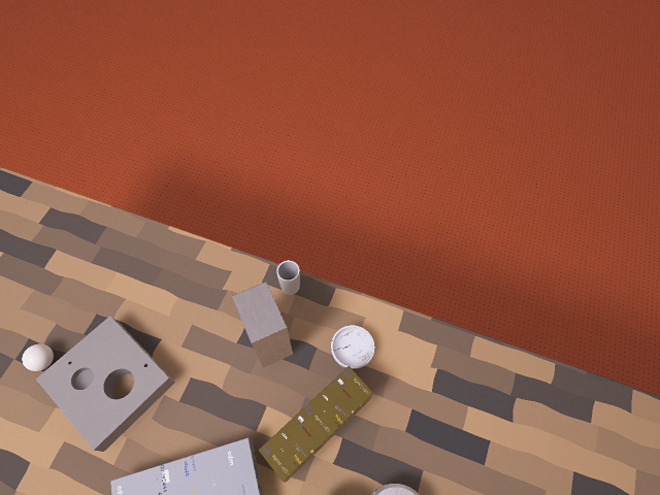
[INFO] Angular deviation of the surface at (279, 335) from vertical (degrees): 1
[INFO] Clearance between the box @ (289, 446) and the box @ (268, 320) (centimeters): 8
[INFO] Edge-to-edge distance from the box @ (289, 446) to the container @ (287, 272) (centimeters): 16
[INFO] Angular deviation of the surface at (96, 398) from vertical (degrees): 90
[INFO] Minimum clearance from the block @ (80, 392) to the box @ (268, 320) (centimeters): 13
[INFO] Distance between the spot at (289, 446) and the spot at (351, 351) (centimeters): 18
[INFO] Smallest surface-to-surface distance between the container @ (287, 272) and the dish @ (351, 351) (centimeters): 10
